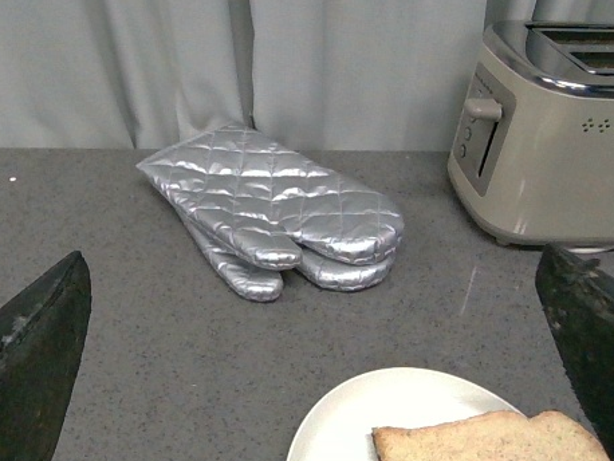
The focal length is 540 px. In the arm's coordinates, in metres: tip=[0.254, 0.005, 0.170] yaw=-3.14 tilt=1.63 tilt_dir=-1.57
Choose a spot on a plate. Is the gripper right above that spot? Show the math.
Plate: pixel (365, 432)
Where the gripper would land: below the image
Error right in the image ≈ 0.072 m
Error up in the image ≈ 0.162 m
Image right, in the arm's axes = (cos(yaw), sin(yaw)) = (cos(-3.14), sin(-3.14)) = (-1.000, -0.002)
Image up, in the arm's axes = (-sin(yaw), cos(yaw)) = (0.002, -1.000)
Move = error right × image right + error up × image up = 0.072 × (-1.000, -0.002) + 0.162 × (0.002, -1.000) = (-0.072, -0.162) m
Goal = tip + move = (0.254, 0.005) + (-0.072, -0.162) = (0.182, -0.157) m
Distance to move = √((-0.072)² + (-0.162)²) = 0.177 m
Lined up (within 0.02 m)? 0.177 ≥ 0.02, so no
